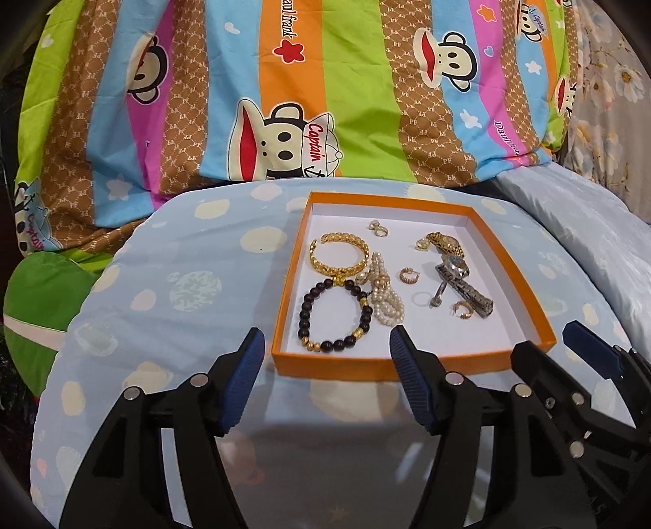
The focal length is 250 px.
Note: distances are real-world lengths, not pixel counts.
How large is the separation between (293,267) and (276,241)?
75 mm

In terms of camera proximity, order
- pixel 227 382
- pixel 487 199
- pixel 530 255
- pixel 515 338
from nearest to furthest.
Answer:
1. pixel 227 382
2. pixel 515 338
3. pixel 530 255
4. pixel 487 199

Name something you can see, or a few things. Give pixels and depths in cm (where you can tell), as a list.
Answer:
- gold bangle (340, 254)
- black bead bracelet (336, 315)
- orange-rimmed tray (330, 361): 13.2 cm
- green cloth (41, 293)
- pearl bracelet (387, 295)
- gold watch (446, 242): 24.6 cm

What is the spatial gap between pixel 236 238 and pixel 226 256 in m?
0.031

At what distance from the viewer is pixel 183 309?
0.613 feet

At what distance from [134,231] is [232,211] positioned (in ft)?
0.517

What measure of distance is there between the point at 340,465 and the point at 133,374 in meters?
0.159

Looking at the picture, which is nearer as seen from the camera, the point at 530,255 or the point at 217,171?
the point at 530,255

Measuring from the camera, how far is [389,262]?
0.237 metres

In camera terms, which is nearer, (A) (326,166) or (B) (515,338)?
(B) (515,338)

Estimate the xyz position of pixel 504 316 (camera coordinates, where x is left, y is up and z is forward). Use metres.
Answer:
(-0.163, -0.048, 0.182)

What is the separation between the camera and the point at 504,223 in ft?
1.037

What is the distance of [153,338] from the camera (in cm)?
16.1

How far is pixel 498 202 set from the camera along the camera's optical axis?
0.377 metres

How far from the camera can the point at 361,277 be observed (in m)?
0.214

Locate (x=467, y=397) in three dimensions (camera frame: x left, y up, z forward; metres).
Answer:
(-0.046, -0.043, 0.062)

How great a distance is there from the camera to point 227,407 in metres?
0.067

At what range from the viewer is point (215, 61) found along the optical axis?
338 millimetres
